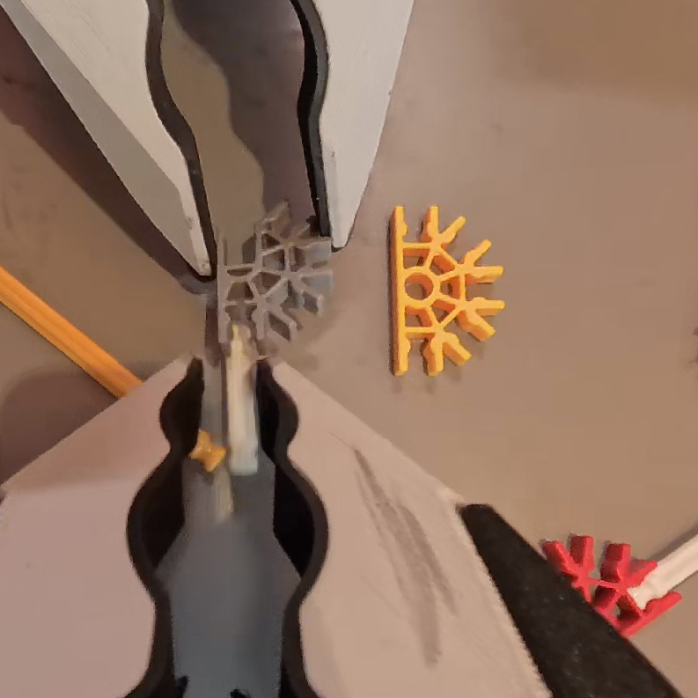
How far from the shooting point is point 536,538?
0.16 meters

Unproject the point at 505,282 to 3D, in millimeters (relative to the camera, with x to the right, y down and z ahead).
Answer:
(34, -14, 174)

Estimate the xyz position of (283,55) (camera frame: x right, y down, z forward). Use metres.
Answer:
(-0.018, -0.069, 0.180)

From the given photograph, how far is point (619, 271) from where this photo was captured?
17.9cm

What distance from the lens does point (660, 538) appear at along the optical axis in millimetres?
164

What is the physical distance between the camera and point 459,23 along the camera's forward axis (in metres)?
0.19

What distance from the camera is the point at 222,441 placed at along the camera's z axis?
6.04 inches

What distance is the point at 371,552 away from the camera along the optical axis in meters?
0.09

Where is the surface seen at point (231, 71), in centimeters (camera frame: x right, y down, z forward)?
(-3.0, -6.5, 17.7)

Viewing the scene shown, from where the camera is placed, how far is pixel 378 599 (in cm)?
8.0

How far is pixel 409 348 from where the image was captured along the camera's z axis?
0.17 metres

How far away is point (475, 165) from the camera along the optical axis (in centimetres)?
18.0
